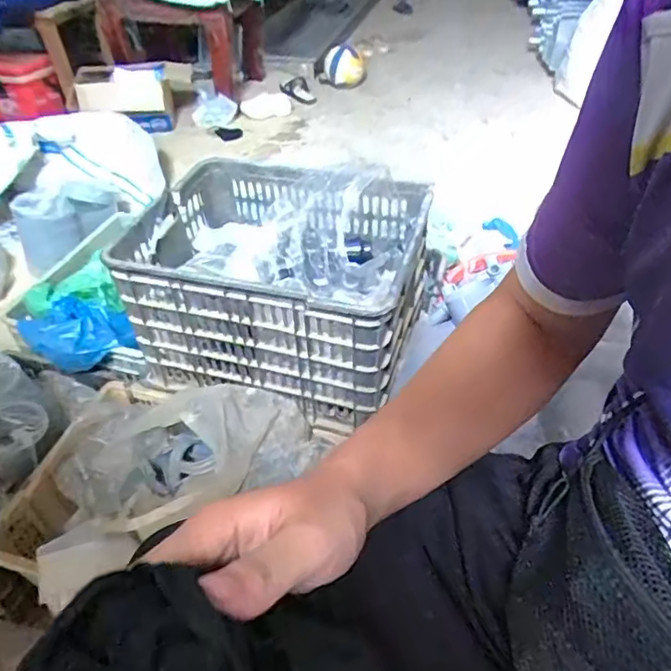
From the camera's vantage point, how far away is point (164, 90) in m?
2.591

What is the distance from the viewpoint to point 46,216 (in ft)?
5.318

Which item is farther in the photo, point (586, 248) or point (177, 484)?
point (177, 484)

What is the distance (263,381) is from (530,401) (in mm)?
581

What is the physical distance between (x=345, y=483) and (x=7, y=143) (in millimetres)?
1933

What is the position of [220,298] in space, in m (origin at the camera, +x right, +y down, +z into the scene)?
(-0.169, -0.055, 0.835)

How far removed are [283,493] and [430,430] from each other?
0.366ft

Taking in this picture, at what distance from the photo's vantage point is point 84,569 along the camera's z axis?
73.6cm

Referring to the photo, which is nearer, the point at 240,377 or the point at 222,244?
the point at 240,377

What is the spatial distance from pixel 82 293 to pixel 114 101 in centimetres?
155.0

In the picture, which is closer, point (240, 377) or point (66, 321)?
point (240, 377)

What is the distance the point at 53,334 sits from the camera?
1061mm

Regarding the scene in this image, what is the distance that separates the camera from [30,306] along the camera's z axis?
1.169 metres

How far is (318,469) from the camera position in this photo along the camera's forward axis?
28.0cm

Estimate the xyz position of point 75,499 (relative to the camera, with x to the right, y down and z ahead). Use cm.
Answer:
(-42.8, 27.1, 93.5)

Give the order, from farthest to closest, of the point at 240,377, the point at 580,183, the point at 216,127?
1. the point at 216,127
2. the point at 240,377
3. the point at 580,183

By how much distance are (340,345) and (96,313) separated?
58.2 centimetres

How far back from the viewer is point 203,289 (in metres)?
0.816

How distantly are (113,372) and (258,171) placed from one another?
0.506 m

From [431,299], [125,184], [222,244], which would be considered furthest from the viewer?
[125,184]

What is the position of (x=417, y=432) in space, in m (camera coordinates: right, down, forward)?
(0.047, 0.055, 0.325)

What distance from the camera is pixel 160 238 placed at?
990mm

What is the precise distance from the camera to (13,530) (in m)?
0.853
